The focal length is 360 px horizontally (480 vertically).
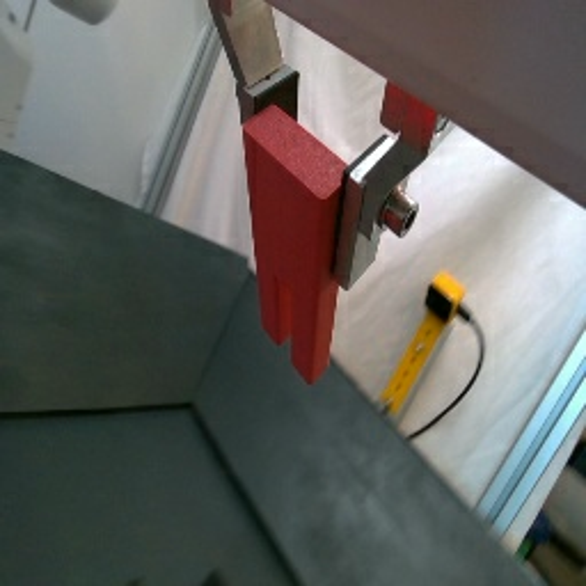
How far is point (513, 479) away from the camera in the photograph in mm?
477

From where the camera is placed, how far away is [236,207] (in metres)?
0.878

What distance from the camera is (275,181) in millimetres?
123

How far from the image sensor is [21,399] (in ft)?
1.191

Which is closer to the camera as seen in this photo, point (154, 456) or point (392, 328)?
point (154, 456)

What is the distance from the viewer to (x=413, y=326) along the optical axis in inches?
23.38

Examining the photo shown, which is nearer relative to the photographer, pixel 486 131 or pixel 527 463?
pixel 486 131

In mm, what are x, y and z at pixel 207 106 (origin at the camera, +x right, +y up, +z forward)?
(-214, 384, 966)

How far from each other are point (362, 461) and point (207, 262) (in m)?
0.337

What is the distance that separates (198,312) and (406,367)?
33.6 centimetres

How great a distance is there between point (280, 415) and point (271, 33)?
0.446 m

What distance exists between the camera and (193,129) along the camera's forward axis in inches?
38.54

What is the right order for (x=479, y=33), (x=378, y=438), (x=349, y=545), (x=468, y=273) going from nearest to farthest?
(x=479, y=33), (x=349, y=545), (x=378, y=438), (x=468, y=273)

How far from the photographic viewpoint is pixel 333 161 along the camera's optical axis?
4.54 inches

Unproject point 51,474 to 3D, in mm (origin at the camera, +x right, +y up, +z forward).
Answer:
(-226, -130, 342)

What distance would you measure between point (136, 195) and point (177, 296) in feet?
1.978

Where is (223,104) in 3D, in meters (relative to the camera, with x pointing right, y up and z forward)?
(-0.166, 0.378, 0.940)

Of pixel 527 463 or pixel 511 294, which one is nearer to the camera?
pixel 527 463

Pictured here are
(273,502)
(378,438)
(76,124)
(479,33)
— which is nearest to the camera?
(479,33)

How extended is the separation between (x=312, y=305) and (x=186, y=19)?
99.6cm

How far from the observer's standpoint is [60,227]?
41.3 centimetres

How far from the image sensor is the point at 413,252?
1.941 feet

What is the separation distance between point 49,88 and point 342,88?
654 mm
